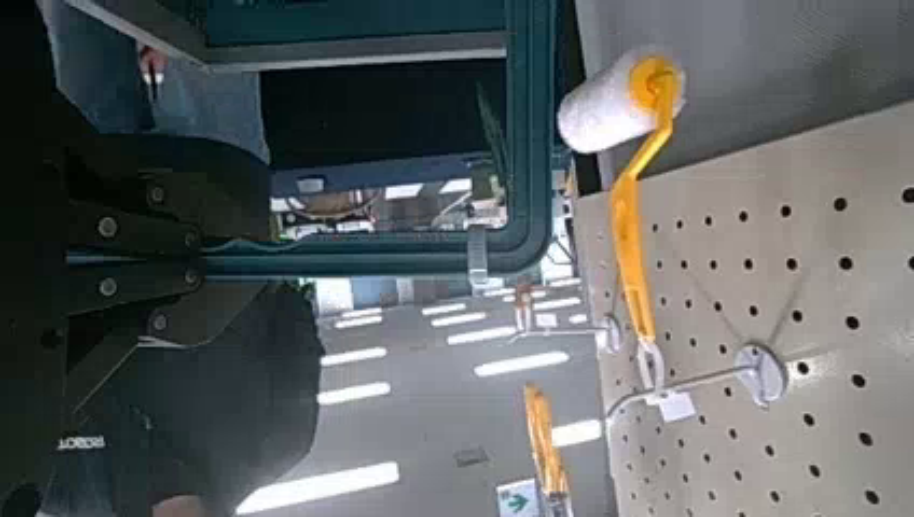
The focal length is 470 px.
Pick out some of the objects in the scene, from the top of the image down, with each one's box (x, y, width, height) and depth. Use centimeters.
yellow paint roller: [558, 50, 125, 295]; 22.8 cm
yellow handled tool: [610, 56, 71, 287]; 22.4 cm
white pegboard: [576, 103, 338, 414]; 24.7 cm
metal pegboard hook: [509, 315, 114, 38]; 45.2 cm
metal pegboard hook: [606, 343, 183, 90]; 27.8 cm

